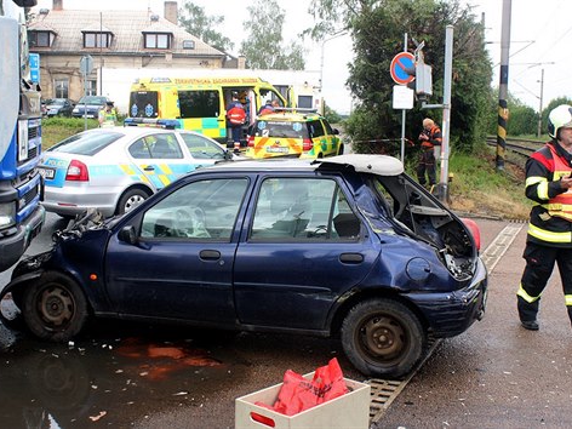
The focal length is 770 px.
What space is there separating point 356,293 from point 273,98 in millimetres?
20767

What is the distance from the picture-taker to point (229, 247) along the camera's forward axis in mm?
5515

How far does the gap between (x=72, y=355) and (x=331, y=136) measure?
1579 cm

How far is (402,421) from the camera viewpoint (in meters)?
4.62

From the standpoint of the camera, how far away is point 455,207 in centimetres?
1488

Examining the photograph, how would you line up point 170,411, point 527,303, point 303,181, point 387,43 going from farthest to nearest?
point 387,43, point 527,303, point 303,181, point 170,411

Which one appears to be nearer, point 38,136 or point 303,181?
point 303,181

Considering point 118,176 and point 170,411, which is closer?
point 170,411

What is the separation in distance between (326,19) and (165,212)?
2851 centimetres

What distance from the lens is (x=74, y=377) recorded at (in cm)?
523

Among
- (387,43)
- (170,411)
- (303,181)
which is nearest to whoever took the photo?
(170,411)

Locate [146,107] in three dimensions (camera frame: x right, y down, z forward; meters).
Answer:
(-4.35, -3.33, 23.81)

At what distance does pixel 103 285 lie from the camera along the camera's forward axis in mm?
5731

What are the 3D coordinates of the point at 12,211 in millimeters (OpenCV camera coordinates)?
(-1950, -22, 5451)

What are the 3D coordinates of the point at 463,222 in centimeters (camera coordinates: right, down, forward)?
(149, 7, 648)

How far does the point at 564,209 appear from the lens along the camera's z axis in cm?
627

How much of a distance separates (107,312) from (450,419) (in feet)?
8.63

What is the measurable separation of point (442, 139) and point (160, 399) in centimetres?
1085

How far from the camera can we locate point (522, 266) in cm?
963

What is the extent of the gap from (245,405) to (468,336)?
3.50 meters

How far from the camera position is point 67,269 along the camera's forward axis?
19.1ft

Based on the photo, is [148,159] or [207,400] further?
[148,159]

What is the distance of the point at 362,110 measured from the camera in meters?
22.4
